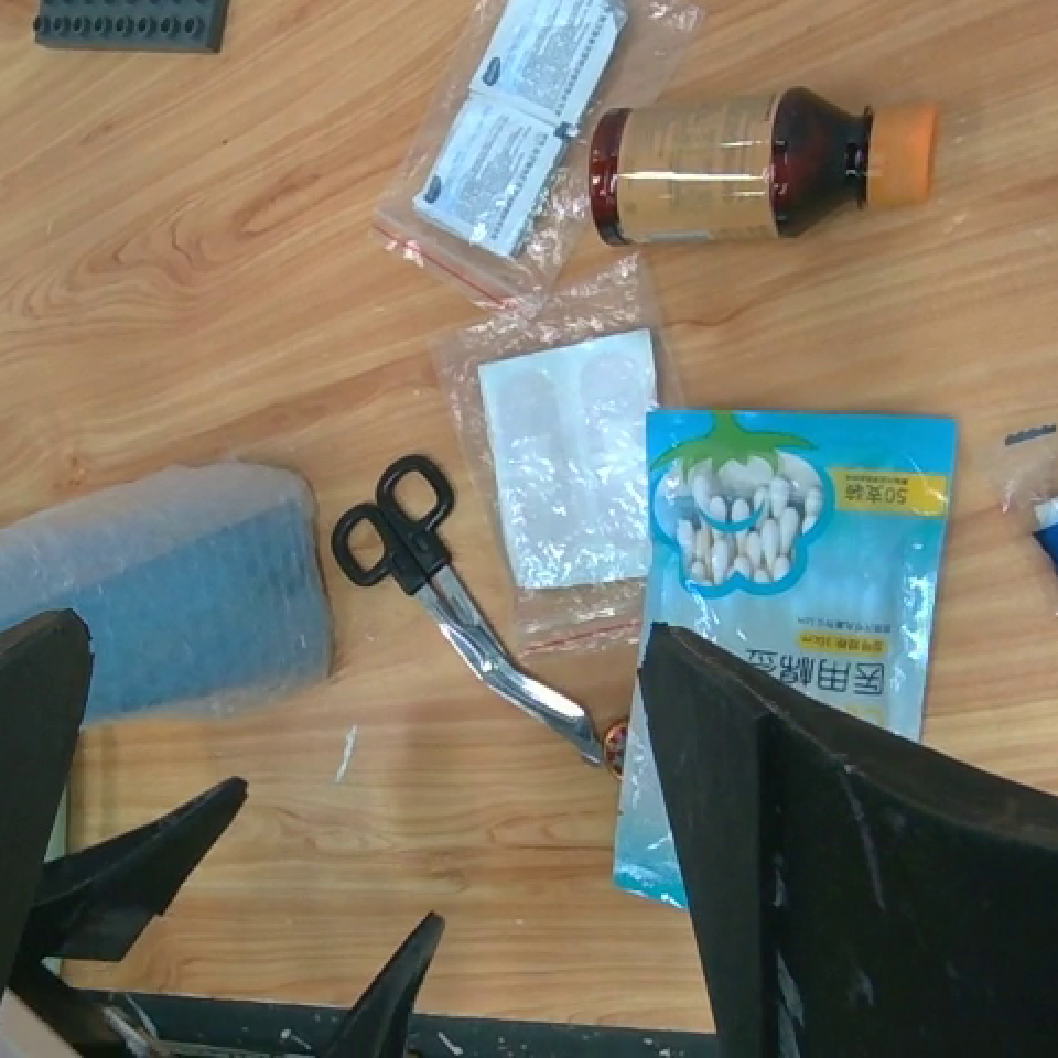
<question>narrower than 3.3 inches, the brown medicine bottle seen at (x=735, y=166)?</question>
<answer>Yes.</answer>
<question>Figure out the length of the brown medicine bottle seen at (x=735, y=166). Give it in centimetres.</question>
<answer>Approx. 9.9 centimetres.</answer>
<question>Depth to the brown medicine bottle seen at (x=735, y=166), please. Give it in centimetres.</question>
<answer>Approx. 28.4 centimetres.</answer>
